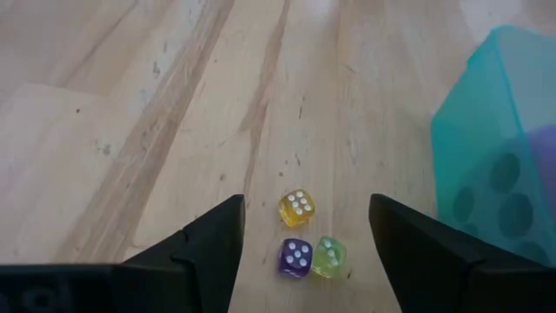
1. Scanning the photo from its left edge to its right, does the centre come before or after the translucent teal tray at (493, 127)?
before
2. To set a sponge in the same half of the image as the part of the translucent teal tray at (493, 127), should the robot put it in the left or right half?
right
